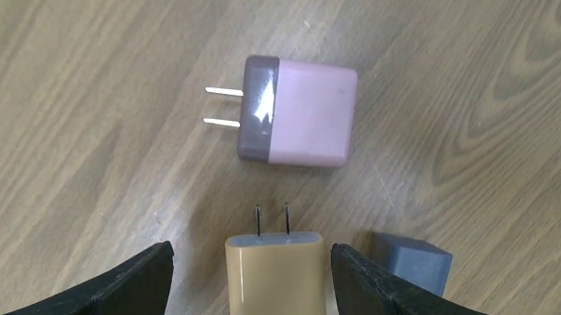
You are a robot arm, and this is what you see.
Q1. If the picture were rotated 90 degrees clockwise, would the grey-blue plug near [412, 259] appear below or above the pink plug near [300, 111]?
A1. Below

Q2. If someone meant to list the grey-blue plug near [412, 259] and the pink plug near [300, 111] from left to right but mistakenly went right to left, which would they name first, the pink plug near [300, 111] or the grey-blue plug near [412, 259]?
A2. The grey-blue plug

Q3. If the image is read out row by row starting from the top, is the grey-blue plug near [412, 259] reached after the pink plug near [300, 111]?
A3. Yes

